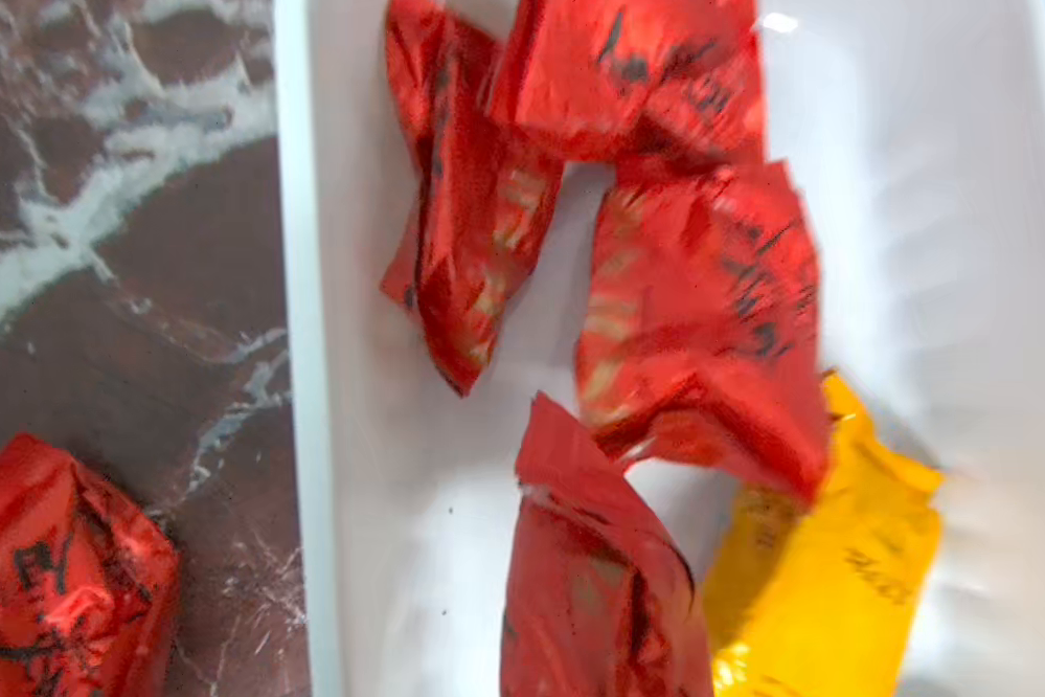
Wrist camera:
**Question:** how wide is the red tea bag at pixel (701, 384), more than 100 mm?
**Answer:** No.

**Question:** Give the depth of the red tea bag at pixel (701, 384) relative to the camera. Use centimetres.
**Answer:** Its depth is about 14.4 cm.

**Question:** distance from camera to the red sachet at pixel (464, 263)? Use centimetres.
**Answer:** It's roughly 14.7 cm from the lens.

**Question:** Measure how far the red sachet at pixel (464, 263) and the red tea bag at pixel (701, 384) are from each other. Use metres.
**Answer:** It's about 0.055 m.

